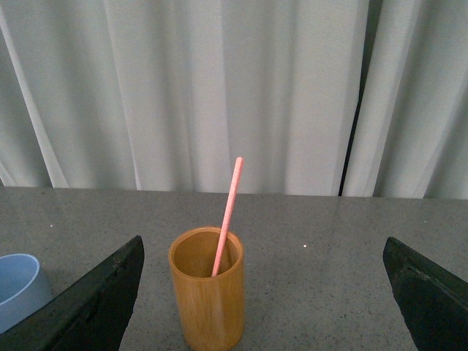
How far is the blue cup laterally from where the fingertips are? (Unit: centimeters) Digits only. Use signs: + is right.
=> -22.8
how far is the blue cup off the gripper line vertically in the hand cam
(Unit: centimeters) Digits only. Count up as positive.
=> -19.8
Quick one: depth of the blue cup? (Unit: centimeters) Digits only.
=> 31.8
